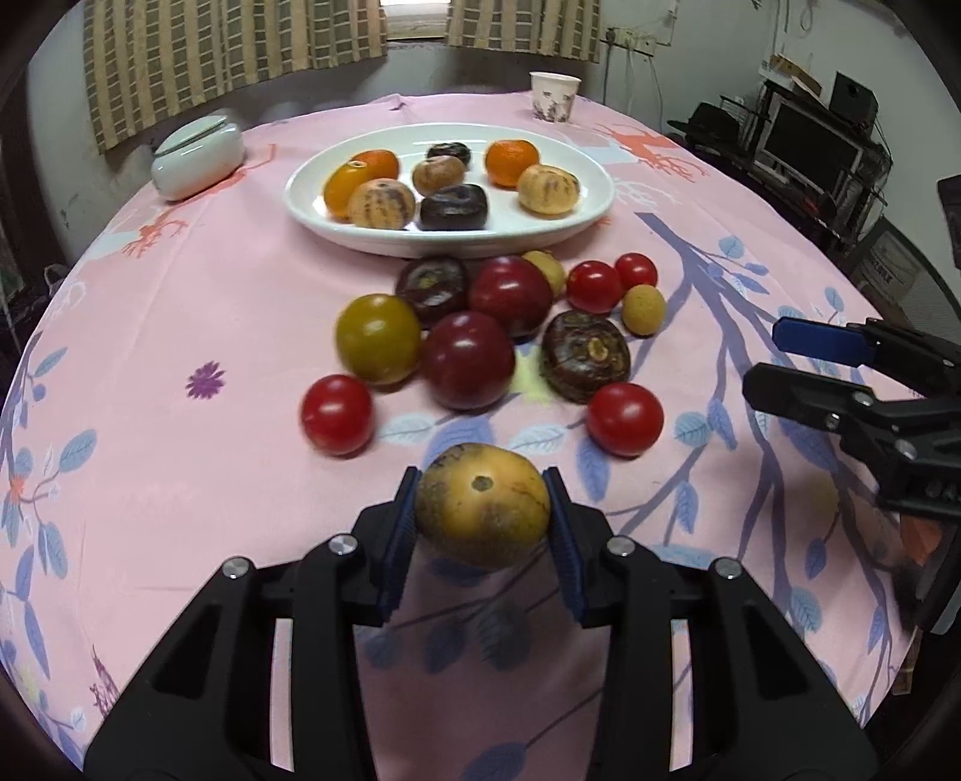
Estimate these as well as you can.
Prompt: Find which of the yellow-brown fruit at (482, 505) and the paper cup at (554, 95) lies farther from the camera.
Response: It would be the paper cup.

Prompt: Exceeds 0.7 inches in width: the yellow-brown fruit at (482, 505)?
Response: Yes.

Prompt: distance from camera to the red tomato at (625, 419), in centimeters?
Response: 13.2 centimeters.

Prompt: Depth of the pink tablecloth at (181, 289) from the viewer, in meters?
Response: 0.199 meters from the camera.

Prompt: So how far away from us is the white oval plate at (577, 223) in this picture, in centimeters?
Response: It's about 19.4 centimeters away.

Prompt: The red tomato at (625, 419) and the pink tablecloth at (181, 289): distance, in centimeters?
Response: About 29.5 centimeters.

